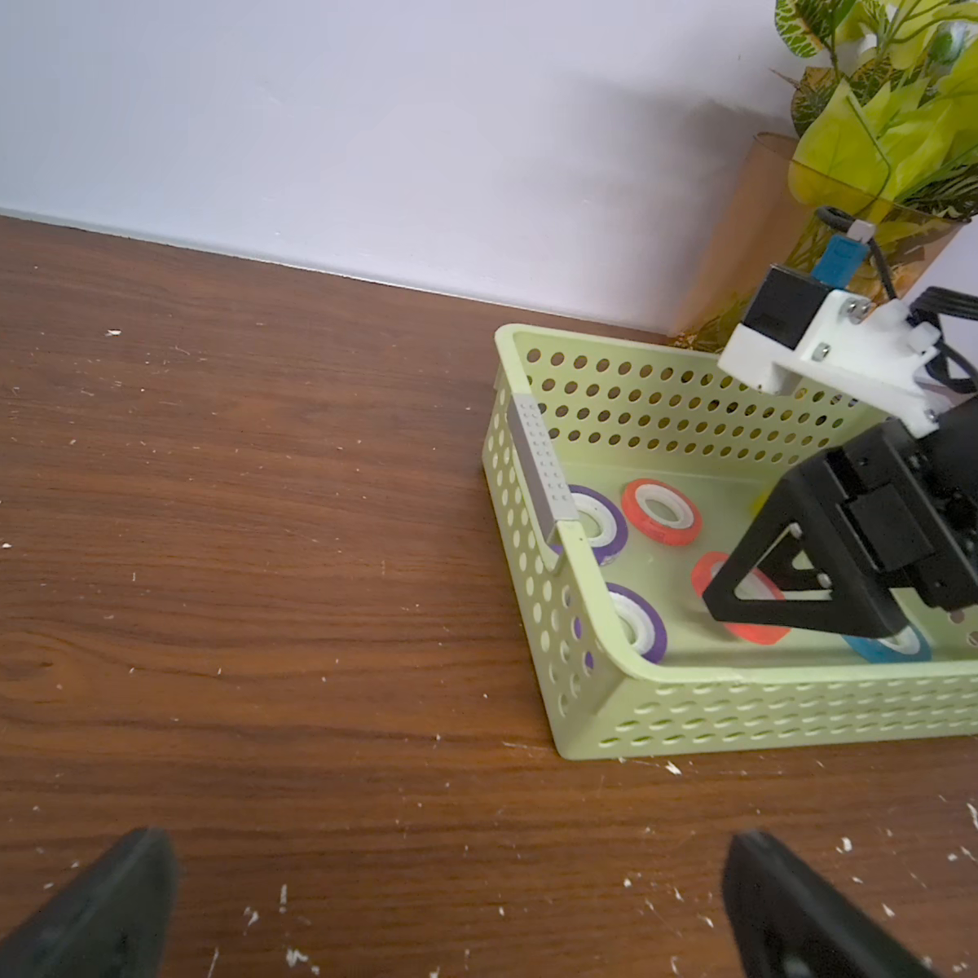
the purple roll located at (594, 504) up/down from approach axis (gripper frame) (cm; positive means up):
-6
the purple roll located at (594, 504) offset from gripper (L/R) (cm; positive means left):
-9
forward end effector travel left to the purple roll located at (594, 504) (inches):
10
